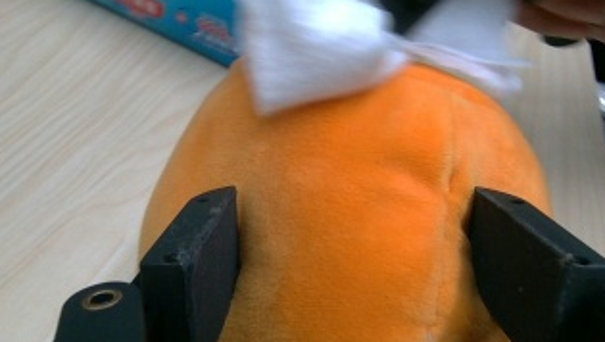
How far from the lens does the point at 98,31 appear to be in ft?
0.941

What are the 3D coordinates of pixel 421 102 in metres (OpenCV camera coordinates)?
(0.032, -0.018, 0.111)

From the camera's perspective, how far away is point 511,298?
7.7 centimetres

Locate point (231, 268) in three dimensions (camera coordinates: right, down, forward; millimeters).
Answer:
(-15, 20, 87)

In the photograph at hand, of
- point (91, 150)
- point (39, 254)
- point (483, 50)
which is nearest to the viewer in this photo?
point (483, 50)

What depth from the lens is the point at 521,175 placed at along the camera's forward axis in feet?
0.328

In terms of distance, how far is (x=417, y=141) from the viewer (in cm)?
9.5

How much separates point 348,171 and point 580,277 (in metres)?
0.055

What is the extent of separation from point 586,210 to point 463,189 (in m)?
0.180

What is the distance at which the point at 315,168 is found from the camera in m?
0.103

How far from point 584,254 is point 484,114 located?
4.5cm

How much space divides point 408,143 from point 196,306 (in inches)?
2.37

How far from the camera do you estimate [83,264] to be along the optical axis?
0.175 metres

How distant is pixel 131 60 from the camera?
27.0 centimetres

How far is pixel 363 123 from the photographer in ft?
0.358

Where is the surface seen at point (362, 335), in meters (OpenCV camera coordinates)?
(0.012, 0.032, 0.079)

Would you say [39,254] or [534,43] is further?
[534,43]

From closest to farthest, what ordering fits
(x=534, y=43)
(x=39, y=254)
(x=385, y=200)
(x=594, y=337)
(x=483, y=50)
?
1. (x=594, y=337)
2. (x=385, y=200)
3. (x=483, y=50)
4. (x=39, y=254)
5. (x=534, y=43)

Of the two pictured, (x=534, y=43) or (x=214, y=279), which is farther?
(x=534, y=43)

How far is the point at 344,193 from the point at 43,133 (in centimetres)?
19.0

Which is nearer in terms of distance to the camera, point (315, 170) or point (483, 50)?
point (315, 170)

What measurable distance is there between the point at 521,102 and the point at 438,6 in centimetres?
19.4

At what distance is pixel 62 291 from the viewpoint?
0.547 feet
